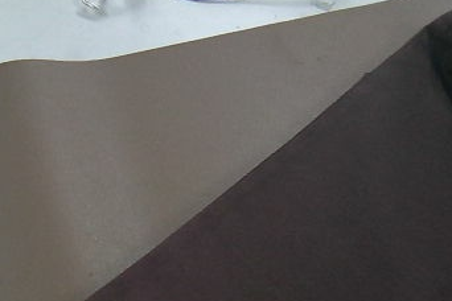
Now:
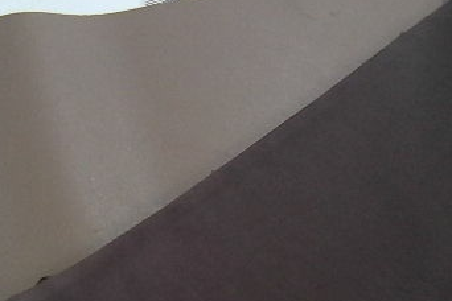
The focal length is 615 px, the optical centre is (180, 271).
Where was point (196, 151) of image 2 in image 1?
[188, 194]
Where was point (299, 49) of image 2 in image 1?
[287, 93]
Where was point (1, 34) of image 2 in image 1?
[0, 80]
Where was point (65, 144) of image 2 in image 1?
[61, 188]
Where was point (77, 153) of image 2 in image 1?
[73, 197]
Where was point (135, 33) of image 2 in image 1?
[129, 78]
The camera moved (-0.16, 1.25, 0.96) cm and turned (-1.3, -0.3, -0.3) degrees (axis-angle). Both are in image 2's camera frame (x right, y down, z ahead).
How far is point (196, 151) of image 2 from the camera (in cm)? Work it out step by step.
Same point in image 1: (188, 194)
Lens distortion: small
Corrected for the turn = (188, 194) rotated by (1.3, 0.3, 0.3) degrees = (192, 180)
Parallax in y = 180 − 151 = 29 px
Pixels from centre = 180 − 271 = -91 px
Depth = (focal length × move down − pixels from centre × move ahead) ÷ parallax = (615 × 1.25 − (-91) × 0.96) ÷ 29 = (768.75 − (-87.36)) ÷ 29 = 856.11 ÷ 29 = 29.5 cm
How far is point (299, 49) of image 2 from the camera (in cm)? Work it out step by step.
Same point in image 1: (287, 93)
Lens distortion: small
Corrected for the turn = (287, 93) rotated by (1.3, 0.3, 0.3) degrees = (292, 78)
Parallax in y = 78 − 49 = 29 px
Pixels from centre = 78 − 271 = -193 px
Depth = (focal length × move down − pixels from centre × move ahead) ÷ parallax = (615 × 1.25 − (-193) × 0.96) ÷ 29 = (768.75 − (-185.28)) ÷ 29 = 954.03 ÷ 29 = 32.9 cm
